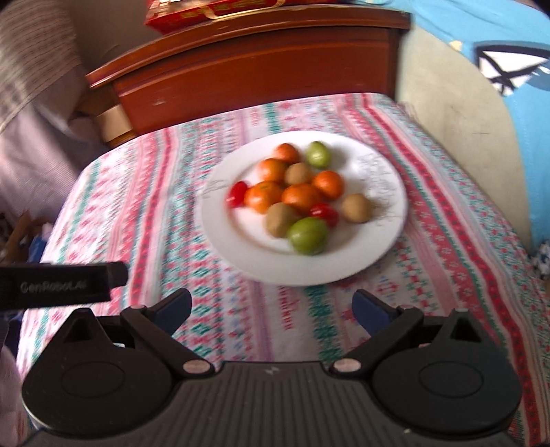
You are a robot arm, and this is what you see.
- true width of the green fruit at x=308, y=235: 3.1 centimeters.
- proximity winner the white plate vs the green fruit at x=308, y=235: The green fruit.
